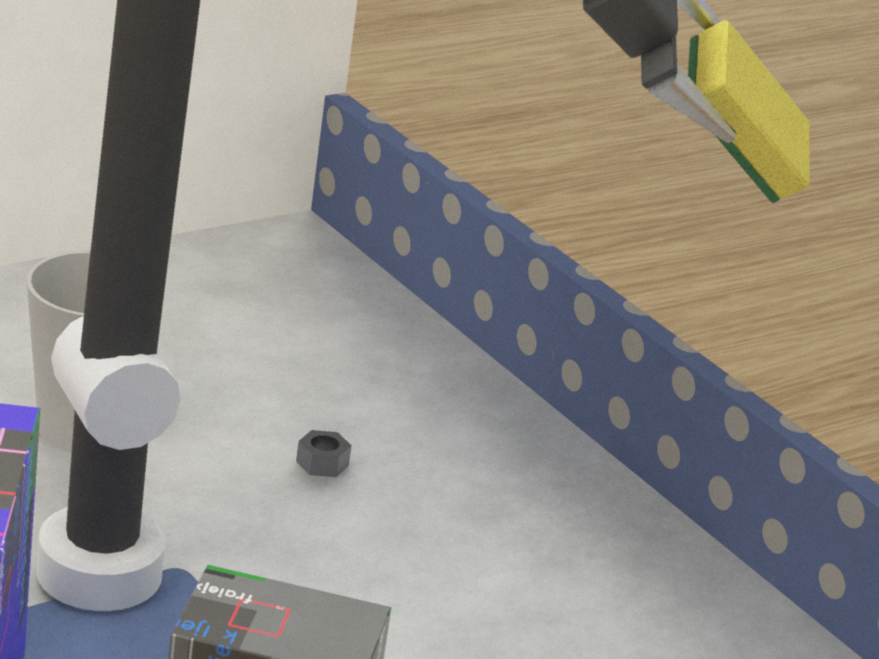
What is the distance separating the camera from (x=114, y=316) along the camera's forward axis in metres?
1.352

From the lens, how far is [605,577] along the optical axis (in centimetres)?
154.6

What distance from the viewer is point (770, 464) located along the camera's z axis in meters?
1.546

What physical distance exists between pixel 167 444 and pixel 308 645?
0.481m

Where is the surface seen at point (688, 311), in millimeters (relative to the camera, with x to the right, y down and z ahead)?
(398, -29, 3733)

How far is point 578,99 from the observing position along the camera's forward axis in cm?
443.0

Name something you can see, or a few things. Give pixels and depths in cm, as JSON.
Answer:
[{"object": "sponge", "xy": [752, 111], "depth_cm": 147.1}]

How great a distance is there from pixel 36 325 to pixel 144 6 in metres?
0.351

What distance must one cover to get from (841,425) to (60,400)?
2.096 m

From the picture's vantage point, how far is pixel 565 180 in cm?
410.1

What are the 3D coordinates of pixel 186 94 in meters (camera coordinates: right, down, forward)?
(-0.141, -0.131, 1.304)

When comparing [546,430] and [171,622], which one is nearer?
[171,622]

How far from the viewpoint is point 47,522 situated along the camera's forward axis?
57.16 inches

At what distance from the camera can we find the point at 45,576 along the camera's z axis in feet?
4.717

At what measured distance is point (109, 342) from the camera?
4.464 ft

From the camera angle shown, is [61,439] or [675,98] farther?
[61,439]

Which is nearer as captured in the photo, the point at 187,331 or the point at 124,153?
the point at 124,153

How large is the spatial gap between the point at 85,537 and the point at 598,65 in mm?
3271
